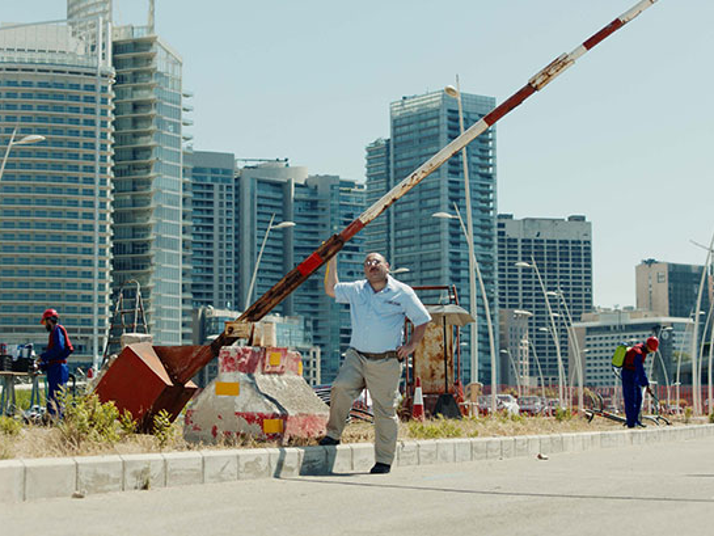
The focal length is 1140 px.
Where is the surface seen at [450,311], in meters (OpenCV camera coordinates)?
(1.49, 0.69, 18.27)

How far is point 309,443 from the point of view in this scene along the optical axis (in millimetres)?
10374

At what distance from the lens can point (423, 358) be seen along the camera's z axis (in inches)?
727

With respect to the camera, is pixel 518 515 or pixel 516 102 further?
pixel 516 102

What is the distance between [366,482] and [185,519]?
2607mm

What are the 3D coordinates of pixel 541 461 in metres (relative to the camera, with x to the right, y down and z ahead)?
(1.92, 2.02, 11.88)

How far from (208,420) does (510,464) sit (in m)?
3.09

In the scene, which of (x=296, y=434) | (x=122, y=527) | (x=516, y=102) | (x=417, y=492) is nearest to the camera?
(x=122, y=527)

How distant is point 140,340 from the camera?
12144 mm

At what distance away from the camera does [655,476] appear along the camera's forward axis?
9.73m

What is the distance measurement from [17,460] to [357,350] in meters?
3.47

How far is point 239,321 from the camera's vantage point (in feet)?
37.4

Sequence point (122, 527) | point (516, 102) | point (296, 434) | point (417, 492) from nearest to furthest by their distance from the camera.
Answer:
point (122, 527), point (417, 492), point (296, 434), point (516, 102)

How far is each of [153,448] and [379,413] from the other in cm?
198

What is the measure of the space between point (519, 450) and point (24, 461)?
6940mm

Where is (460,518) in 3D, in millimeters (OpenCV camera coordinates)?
(608, 1470, 6708)

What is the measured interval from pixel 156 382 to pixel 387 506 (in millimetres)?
4166

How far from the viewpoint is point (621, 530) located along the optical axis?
6198mm

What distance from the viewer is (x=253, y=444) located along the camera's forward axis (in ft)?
32.5

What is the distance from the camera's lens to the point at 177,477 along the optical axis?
8381 mm

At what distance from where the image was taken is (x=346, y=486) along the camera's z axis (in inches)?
339

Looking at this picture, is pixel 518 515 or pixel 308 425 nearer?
pixel 518 515

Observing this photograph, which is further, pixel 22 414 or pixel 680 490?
pixel 22 414
